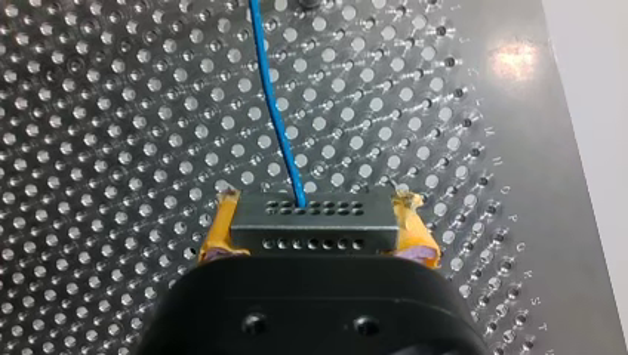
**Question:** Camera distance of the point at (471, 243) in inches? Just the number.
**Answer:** 12.8

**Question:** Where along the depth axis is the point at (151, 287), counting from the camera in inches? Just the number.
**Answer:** 13.2

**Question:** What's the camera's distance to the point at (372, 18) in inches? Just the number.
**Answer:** 12.0

